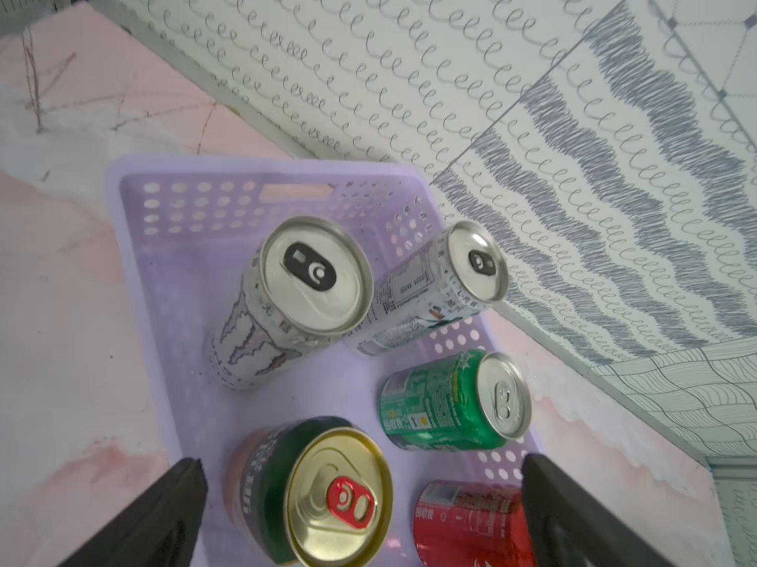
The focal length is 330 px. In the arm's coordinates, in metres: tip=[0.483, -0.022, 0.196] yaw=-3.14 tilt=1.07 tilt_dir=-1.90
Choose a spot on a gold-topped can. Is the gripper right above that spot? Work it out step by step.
Gold-topped can: pixel (307, 481)
Going straight down, the gripper lands at: (289, 480)
Gap right in the image ≈ 0.008 m
Gap up in the image ≈ -0.001 m
Image right, in the arm's axes = (cos(yaw), sin(yaw)) = (cos(-3.14), sin(-3.14)) = (-1.000, -0.002)
Image up, in the arm's axes = (-sin(yaw), cos(yaw)) = (0.002, -1.000)
Move = gap right × image right + gap up × image up = 0.008 × (-1.000, -0.002) + (-0.001) × (0.002, -1.000) = (-0.008, 0.001) m
Target = tip + move = (0.483, -0.022) + (-0.008, 0.001) = (0.475, -0.021) m
Distance to move = √((-0.008)² + 0.001²) = 0.008 m
Lined up (within 0.02 m)? 0.008 < 0.02, so yes
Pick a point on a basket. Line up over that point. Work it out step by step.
Basket: pixel (196, 208)
Going straight down, the gripper lands at: (289, 480)
Gap right in the image ≈ -0.065 m
Gap up in the image ≈ 0.158 m
Image right, in the arm's axes = (cos(yaw), sin(yaw)) = (cos(-3.14), sin(-3.14)) = (-1.000, -0.002)
Image up, in the arm's axes = (-sin(yaw), cos(yaw)) = (0.002, -1.000)
Move = gap right × image right + gap up × image up = -0.065 × (-1.000, -0.002) + 0.158 × (0.002, -1.000) = (0.065, -0.158) m
Target = tip + move = (0.483, -0.022) + (0.065, -0.158) = (0.548, -0.180) m
Distance to move = √(0.065² + (-0.158)²) = 0.171 m
Lined up already (within 0.02 m)? 0.171 ≥ 0.02, so no
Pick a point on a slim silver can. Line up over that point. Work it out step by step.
Slim silver can: pixel (452, 278)
Going straight down, the gripper lands at: (289, 480)
Gap right in the image ≈ 0.079 m
Gap up in the image ≈ 0.100 m
Image right, in the arm's axes = (cos(yaw), sin(yaw)) = (cos(-3.14), sin(-3.14)) = (-1.000, -0.002)
Image up, in the arm's axes = (-sin(yaw), cos(yaw)) = (0.002, -1.000)
Move = gap right × image right + gap up × image up = 0.079 × (-1.000, -0.002) + 0.100 × (0.002, -1.000) = (-0.079, -0.100) m
Target = tip + move = (0.483, -0.022) + (-0.079, -0.100) = (0.404, -0.122) m
Distance to move = √((-0.079)² + (-0.100)²) = 0.127 m
Lined up already (within 0.02 m)? 0.127 ≥ 0.02, so no
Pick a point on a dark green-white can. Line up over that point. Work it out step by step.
Dark green-white can: pixel (455, 403)
Going straight down, the gripper lands at: (289, 480)
Gap right in the image ≈ 0.115 m
Gap up in the image ≈ 0.043 m
Image right, in the arm's axes = (cos(yaw), sin(yaw)) = (cos(-3.14), sin(-3.14)) = (-1.000, -0.002)
Image up, in the arm's axes = (-sin(yaw), cos(yaw)) = (0.002, -1.000)
Move = gap right × image right + gap up × image up = 0.115 × (-1.000, -0.002) + 0.043 × (0.002, -1.000) = (-0.115, -0.043) m
Target = tip + move = (0.483, -0.022) + (-0.115, -0.043) = (0.368, -0.065) m
Distance to move = √((-0.115)² + (-0.043)²) = 0.123 m
Lined up already (within 0.02 m)? 0.123 ≥ 0.02, so no
